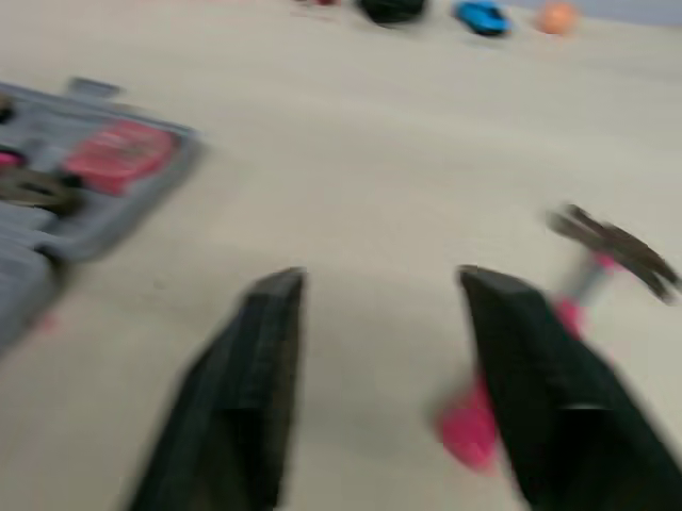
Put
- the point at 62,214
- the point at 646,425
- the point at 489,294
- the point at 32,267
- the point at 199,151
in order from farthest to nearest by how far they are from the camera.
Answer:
the point at 199,151 → the point at 62,214 → the point at 32,267 → the point at 489,294 → the point at 646,425

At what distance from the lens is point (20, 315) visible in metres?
0.174

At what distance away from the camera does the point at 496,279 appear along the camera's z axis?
3.46 inches

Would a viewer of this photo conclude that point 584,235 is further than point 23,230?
Yes

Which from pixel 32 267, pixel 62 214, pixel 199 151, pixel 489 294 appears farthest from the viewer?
pixel 199 151

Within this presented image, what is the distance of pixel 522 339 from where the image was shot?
0.069 meters

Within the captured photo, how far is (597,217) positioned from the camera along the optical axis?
26.1 centimetres

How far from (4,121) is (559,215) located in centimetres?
37.5

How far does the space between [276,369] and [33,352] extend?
16.1cm

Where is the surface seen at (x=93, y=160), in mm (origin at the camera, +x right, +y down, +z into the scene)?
(-147, -57, 244)

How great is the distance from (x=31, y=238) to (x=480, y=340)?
211mm

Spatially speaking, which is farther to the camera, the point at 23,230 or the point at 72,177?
the point at 72,177

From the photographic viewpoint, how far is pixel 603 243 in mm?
237

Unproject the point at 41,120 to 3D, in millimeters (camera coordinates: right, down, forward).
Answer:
(-211, -95, 287)

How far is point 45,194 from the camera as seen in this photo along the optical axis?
0.225 metres

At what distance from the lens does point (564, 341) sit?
0.222ft

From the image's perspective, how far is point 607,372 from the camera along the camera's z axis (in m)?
0.066

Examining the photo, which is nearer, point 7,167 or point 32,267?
point 32,267

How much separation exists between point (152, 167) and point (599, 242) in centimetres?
26.1

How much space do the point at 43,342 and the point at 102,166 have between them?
0.360ft

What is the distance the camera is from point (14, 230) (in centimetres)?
20.2

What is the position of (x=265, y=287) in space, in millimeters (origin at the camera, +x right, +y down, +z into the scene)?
(-15, 6, 82)

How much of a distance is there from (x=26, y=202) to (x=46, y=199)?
0.011 m
